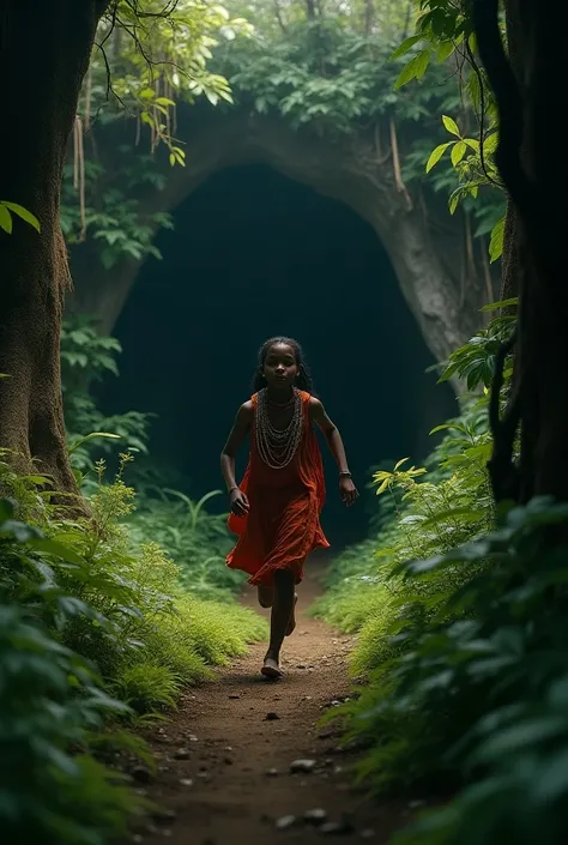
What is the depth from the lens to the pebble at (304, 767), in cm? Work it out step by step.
Edge pixels: (289, 766), (315, 766)
Physical size parallel to the image plane ≈ 9.3 cm
Size in pixels = 315 - 289 = 26 px
Focal length ≈ 850 px
Depth = focal length * physical size / size in pixels = 850 * 9.3 / 26 = 304.0 cm
